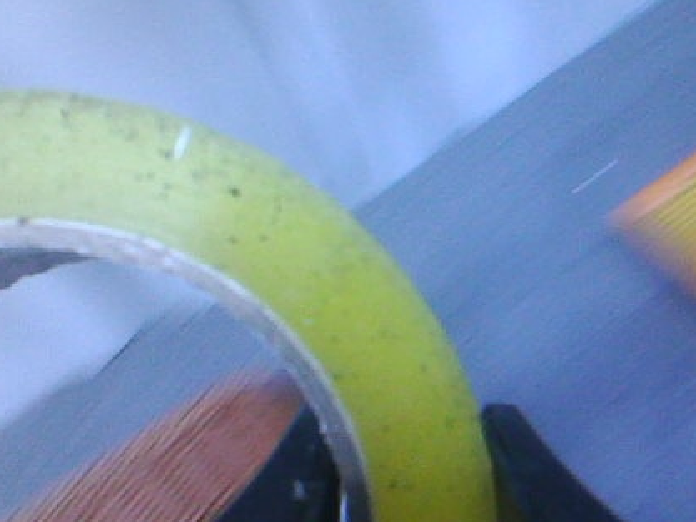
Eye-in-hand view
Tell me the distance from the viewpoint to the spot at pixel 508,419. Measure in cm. 10.2 centimetres.
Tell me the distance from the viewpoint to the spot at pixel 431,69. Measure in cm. 49.4 centimetres.
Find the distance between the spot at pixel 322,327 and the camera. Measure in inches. 3.6 inches.
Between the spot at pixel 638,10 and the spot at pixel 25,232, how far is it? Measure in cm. 58.0 centimetres.
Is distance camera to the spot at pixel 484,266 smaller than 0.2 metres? No.
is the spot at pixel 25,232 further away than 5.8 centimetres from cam Yes.
